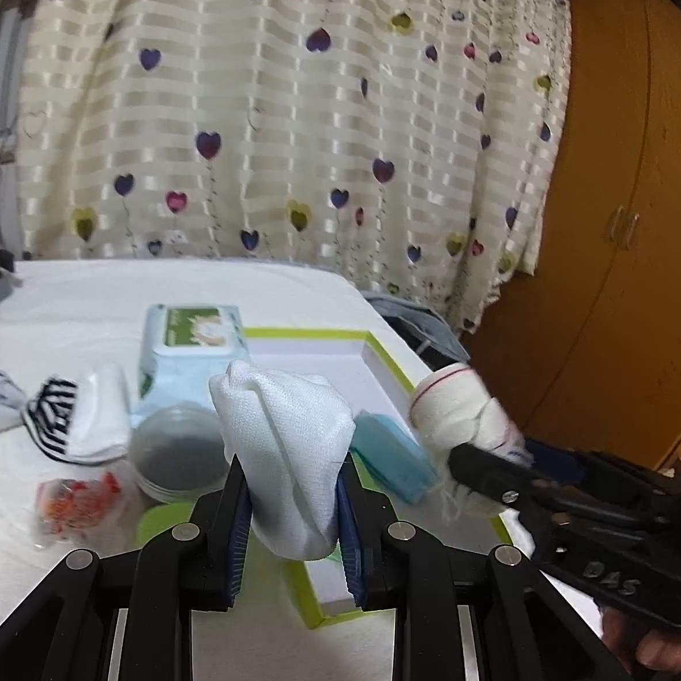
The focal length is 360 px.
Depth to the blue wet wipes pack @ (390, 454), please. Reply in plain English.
26.4 cm from the camera.

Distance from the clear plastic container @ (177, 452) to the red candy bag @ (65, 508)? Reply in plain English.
I get 8.3 cm.

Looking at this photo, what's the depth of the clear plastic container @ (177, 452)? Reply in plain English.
Estimated at 19.8 cm.

